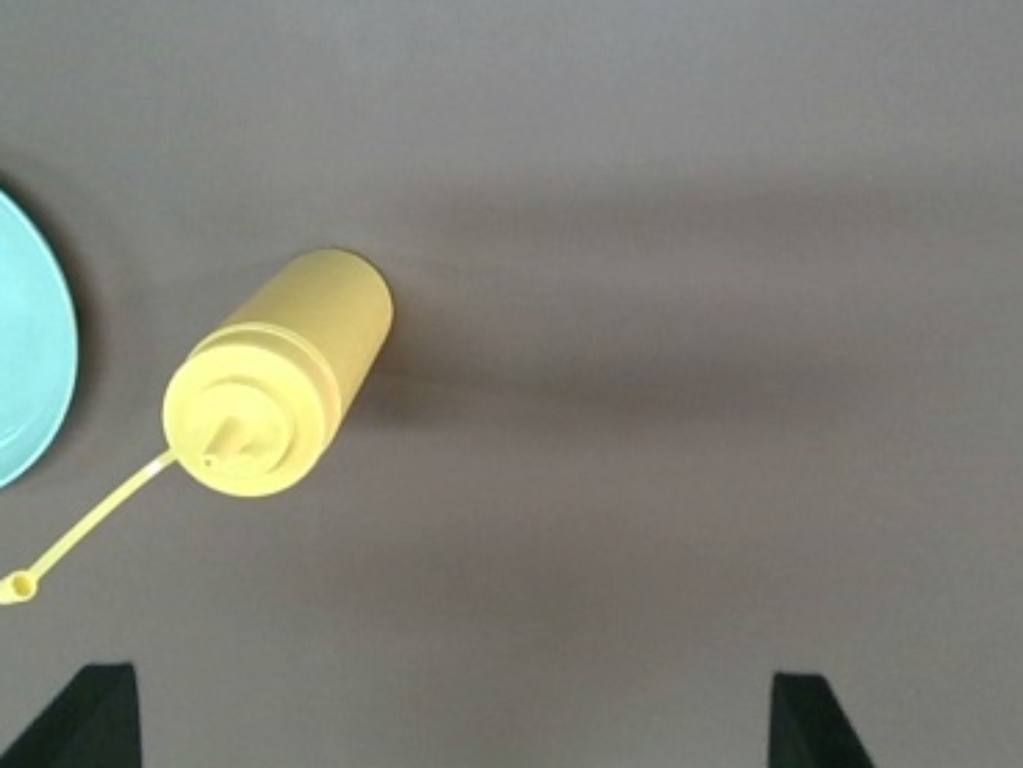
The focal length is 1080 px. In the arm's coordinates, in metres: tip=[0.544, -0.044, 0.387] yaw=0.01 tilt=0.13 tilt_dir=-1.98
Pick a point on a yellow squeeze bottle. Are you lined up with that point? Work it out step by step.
Yellow squeeze bottle: pixel (256, 403)
Spot straight below the gripper: (548, 242)
Offset right in the image: about -0.100 m
Offset up in the image: about -0.028 m
Image right, in the arm's axes = (cos(yaw), sin(yaw)) = (cos(0.01), sin(0.01)) = (1.000, 0.010)
Image up, in the arm's axes = (-sin(yaw), cos(yaw)) = (-0.010, 1.000)
Move = offset right * image right + offset up * image up = -0.100 * (1.000, 0.010) + (-0.028) * (-0.010, 1.000) = (-0.100, -0.029) m
Goal = tip + move = (0.544, -0.044) + (-0.100, -0.029) = (0.444, -0.073) m
Distance to move = sqrt((-0.100)^2 + (-0.029)^2) = 0.104 m
Lined up (within 0.02 m)? 0.104 >= 0.02, so no
